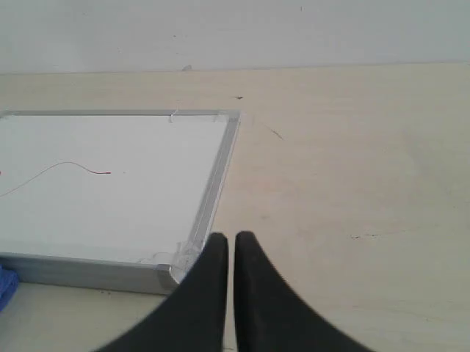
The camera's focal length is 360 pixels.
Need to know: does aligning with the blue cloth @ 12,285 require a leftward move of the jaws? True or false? True.
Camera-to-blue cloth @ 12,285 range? 31.8 cm from the camera.
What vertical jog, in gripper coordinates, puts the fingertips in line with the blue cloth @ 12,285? It's 14.2 cm down in the gripper's frame.
